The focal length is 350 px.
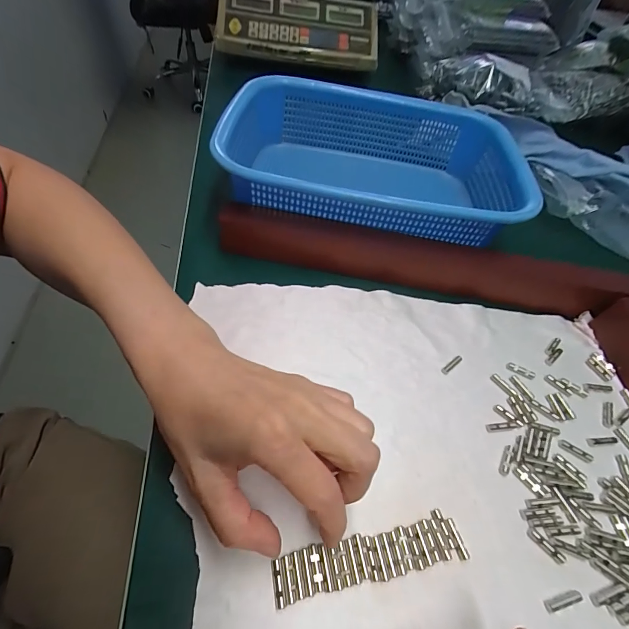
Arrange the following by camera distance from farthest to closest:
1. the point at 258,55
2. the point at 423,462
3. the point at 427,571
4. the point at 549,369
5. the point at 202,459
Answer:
the point at 258,55 > the point at 549,369 > the point at 423,462 > the point at 427,571 > the point at 202,459

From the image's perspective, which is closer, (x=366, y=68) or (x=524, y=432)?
(x=524, y=432)

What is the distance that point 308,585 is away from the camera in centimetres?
17.4

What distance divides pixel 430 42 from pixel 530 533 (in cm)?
66.0

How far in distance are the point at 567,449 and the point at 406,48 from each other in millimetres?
712

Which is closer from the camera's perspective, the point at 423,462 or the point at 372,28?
the point at 423,462

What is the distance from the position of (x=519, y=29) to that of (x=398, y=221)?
1.736 feet

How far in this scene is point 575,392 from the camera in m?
0.263

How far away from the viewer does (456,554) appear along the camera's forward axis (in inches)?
7.55

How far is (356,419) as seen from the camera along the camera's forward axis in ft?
0.577

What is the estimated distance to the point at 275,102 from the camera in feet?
1.288

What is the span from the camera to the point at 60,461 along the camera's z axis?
0.300 metres

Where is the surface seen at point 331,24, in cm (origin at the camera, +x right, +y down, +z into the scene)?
(2.7, -47.1, 56.1)

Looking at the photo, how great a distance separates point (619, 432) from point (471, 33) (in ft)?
1.898

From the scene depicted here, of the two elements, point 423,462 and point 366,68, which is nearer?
point 423,462

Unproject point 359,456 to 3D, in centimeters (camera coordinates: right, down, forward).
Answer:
(2.1, 6.6, 16.0)

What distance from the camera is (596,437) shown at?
24.3 centimetres

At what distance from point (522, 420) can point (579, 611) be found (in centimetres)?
10.2

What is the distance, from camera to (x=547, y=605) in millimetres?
182

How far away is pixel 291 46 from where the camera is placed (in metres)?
0.541

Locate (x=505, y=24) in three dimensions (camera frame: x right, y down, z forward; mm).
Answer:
(304, -461, 550)

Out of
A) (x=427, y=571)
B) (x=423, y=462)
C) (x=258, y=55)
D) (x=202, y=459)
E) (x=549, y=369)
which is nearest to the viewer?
(x=202, y=459)

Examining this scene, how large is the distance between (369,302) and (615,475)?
0.203 m
